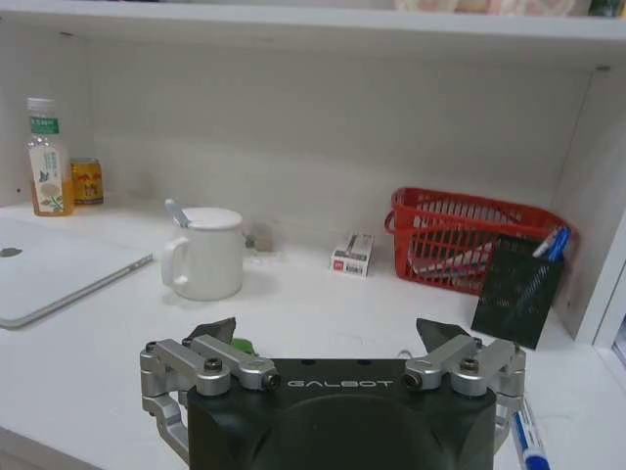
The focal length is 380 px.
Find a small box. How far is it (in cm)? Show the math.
Pixel: (350, 257)
Edges: (334, 249), (370, 257)
Span in pixels = sqrt((370 - 334)**2 + (257 - 249)**2) = 37 px
True span ~ 5.9 cm
Distance = focal length * true span / span in pixels = 380 * 5.9 / 37 = 60.6 cm
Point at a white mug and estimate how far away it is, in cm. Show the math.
Pixel: (202, 258)
Edges: (202, 208), (202, 300)
Span in pixels = 300 - 208 = 92 px
True span ~ 11.6 cm
Distance = focal length * true span / span in pixels = 380 * 11.6 / 92 = 47.9 cm
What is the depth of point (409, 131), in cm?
67.0
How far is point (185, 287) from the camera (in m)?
0.456
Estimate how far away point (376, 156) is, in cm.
70.0
